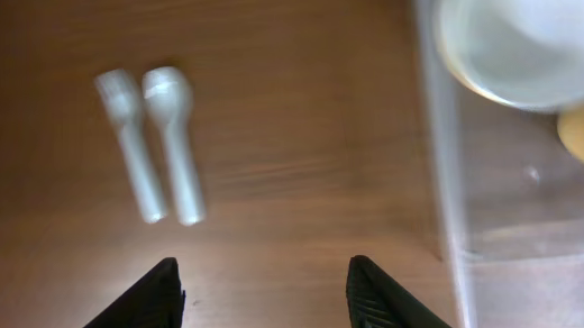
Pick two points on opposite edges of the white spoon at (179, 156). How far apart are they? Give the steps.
True size ≈ 16.2 cm
Edge pixels: (162, 67), (193, 223)
Size in the image = √((193 − 162)² + (223 − 67)²) = 159 px
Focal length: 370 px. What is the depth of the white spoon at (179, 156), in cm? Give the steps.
Distance from the camera = focal length × true size / size in the image = 370 × 16.2 / 159 = 37.7 cm
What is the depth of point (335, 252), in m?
0.364
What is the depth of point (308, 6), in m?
0.322
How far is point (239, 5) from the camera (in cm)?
33.4
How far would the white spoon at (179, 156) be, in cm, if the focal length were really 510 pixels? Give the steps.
Distance from the camera = focal length × true size / size in the image = 510 × 16.2 / 159 = 52.0 cm
